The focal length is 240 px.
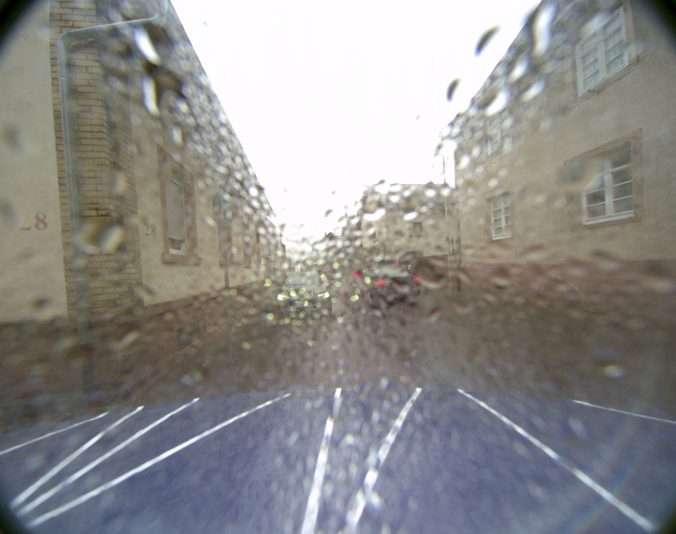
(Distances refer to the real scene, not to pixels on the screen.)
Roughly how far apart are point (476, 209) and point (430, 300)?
3879 mm

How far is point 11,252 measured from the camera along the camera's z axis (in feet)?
9.07

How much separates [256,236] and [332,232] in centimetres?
5842

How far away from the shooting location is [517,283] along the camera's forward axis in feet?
24.0

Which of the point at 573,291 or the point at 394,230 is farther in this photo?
the point at 394,230

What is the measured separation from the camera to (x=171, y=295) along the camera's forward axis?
4.38 metres

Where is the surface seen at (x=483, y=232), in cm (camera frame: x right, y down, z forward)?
(532, -136, 876)

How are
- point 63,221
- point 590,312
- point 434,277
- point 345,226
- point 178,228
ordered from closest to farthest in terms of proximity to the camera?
point 63,221 → point 178,228 → point 590,312 → point 434,277 → point 345,226

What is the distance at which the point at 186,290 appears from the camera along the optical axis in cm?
492

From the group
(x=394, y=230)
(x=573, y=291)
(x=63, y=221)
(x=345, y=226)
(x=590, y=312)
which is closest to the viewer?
(x=63, y=221)

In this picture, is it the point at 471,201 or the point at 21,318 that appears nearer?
the point at 21,318

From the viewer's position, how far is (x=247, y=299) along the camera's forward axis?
31.8 feet

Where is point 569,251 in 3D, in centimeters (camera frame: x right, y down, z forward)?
(564, -44, 581)

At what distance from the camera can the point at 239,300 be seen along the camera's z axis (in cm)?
855

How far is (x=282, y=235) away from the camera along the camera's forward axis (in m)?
31.2

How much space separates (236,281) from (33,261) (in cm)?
577

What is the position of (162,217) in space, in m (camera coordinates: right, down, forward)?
(-3.22, -0.95, 4.31)

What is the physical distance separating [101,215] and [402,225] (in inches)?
790

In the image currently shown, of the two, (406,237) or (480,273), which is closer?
(480,273)

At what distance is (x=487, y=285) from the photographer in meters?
8.60

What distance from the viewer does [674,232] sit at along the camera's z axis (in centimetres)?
410

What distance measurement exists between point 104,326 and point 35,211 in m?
1.56

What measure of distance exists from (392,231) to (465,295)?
38.8ft
